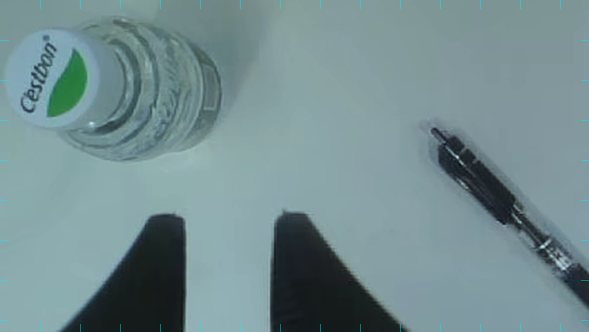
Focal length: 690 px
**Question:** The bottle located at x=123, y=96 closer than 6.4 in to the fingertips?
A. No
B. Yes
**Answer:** B.

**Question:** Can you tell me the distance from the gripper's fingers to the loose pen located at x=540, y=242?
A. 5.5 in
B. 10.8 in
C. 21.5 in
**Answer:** B.

